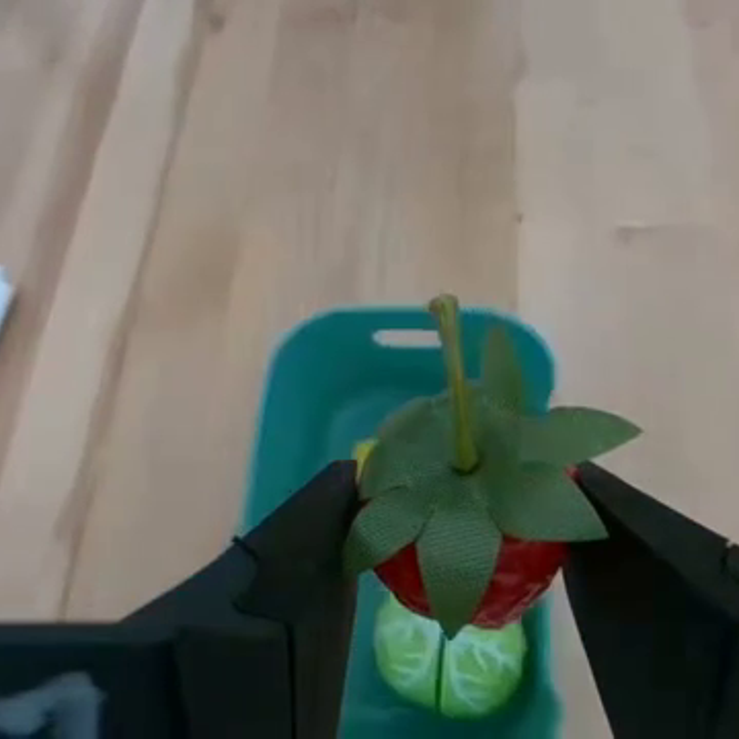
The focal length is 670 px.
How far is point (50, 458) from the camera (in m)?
0.30
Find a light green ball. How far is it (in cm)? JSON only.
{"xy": [479, 676], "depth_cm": 21.1}
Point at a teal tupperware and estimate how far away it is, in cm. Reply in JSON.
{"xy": [345, 372], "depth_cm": 27.6}
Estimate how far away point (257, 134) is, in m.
0.37
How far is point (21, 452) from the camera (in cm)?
30.8
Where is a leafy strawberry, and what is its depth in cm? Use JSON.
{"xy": [475, 512], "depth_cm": 8.1}
